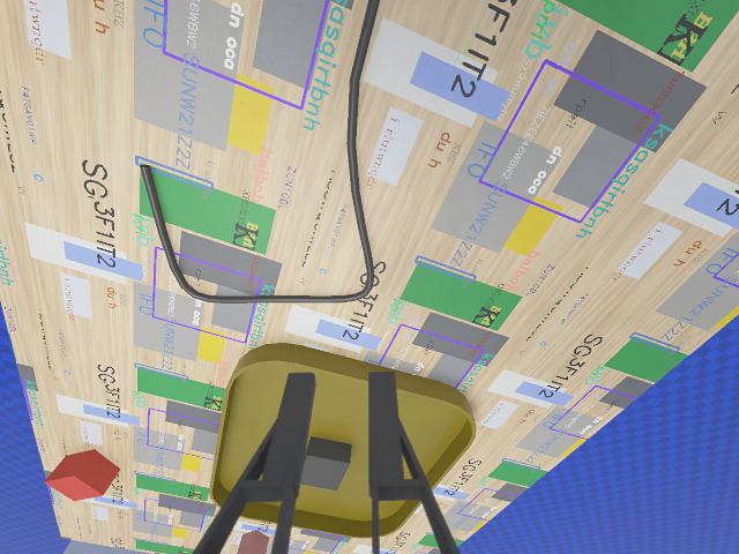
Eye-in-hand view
The depth of point (196, 473) is 43.8 centimetres.
The picture puts the box @ (326, 463) at a depth of 37.1 centimetres.
The distance from the camera to the block @ (83, 476) is 39.5 centimetres.
The camera is separated from the tray @ (338, 424) by 37.2 centimetres.
Point (288, 296) sits 28.3 centimetres from the camera.
